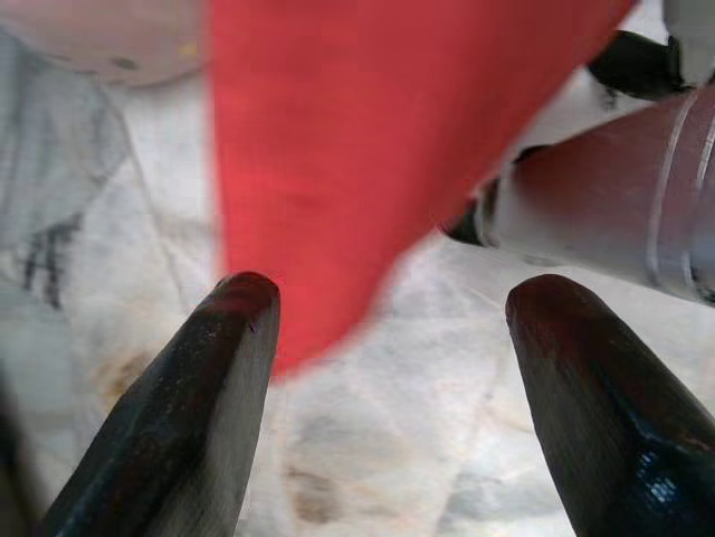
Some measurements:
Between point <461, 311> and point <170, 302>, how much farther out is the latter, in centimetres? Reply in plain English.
The depth gap between point <461, 311> and the farther point <170, 302> is 14.4 centimeters.
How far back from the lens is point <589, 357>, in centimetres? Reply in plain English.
Point <589, 357> lies at roughly 6.9 centimeters from the camera.
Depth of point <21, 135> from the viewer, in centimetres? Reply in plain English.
The camera sees point <21, 135> at a depth of 87.5 centimeters.
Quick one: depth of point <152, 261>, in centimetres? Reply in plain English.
The distance between the lens and point <152, 261> is 81.3 centimeters.
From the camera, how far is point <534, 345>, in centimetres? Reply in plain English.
The range from the camera to point <534, 345> is 8.8 centimeters.
